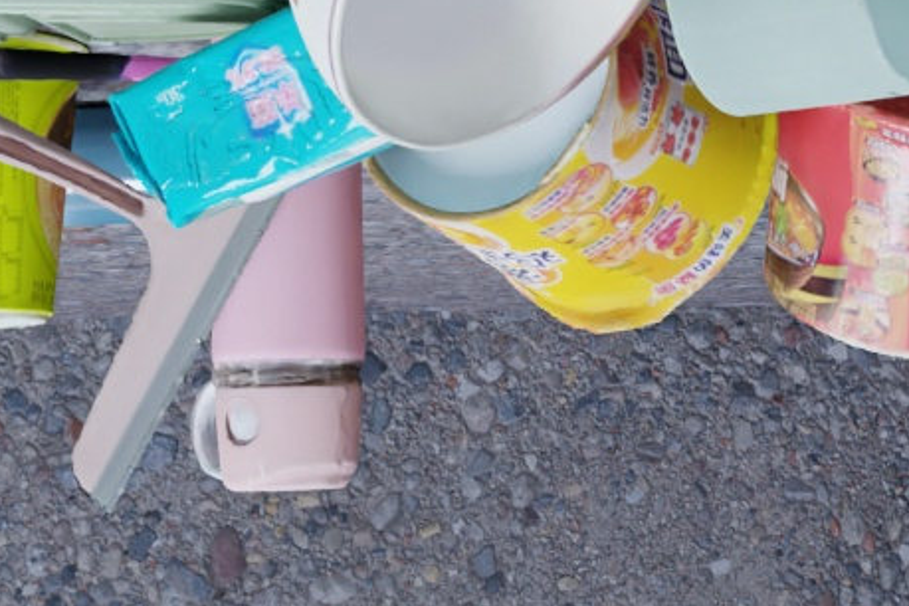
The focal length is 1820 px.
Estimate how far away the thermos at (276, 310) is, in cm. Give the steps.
Edges: (312, 178), (301, 493)
Actual size across the line of sight ≈ 13.7 cm
Size in the image = √((312 − 301)² + (493 − 178)²) = 315 px
Distance from the camera = focal length × actual size ÷ size in the image = 1820 × 13.7 ÷ 315 = 79.2 cm
